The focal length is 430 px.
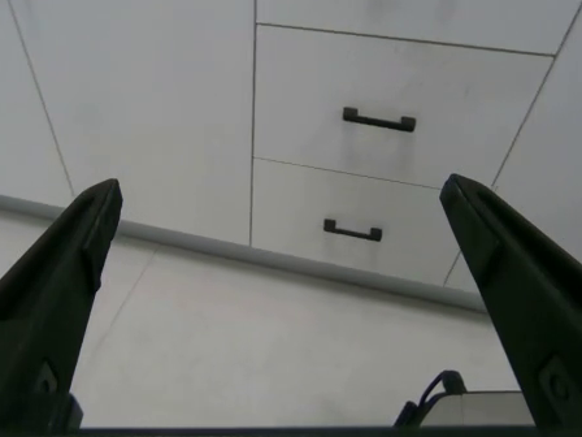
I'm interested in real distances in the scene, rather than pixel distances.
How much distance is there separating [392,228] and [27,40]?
0.690 metres

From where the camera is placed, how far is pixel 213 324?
82.9 cm

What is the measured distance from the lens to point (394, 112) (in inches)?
24.53

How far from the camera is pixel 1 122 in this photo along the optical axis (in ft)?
2.582

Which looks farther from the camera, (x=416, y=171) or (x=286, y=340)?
(x=286, y=340)

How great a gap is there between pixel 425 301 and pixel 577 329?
33.95 inches

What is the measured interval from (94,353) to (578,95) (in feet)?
2.821

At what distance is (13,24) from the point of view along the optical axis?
65.2cm

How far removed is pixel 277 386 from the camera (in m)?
0.753

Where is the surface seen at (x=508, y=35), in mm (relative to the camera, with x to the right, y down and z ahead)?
(263, -222, 537)

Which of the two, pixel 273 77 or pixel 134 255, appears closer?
pixel 273 77

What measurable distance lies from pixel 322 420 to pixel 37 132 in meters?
0.750

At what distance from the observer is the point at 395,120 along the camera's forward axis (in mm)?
629

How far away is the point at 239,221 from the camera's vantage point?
2.674 ft

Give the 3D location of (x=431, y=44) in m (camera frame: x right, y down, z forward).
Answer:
(0.179, -0.221, 0.557)

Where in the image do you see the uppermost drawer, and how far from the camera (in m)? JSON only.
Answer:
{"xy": [411, 4], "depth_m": 0.533}

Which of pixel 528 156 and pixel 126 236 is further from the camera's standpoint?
pixel 126 236

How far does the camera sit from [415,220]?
2.413ft
